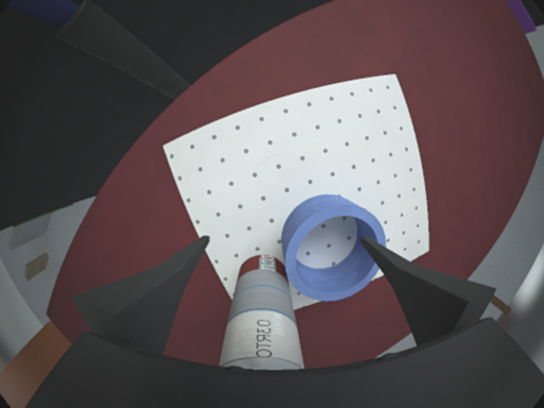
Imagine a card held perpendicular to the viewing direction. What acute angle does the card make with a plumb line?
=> 77°.
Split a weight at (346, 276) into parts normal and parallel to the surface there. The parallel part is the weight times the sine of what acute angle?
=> 90°.
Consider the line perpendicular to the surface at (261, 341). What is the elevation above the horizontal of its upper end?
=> 0°.
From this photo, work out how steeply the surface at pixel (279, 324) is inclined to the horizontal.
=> 90°.
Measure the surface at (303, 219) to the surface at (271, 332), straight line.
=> 9 centimeters.
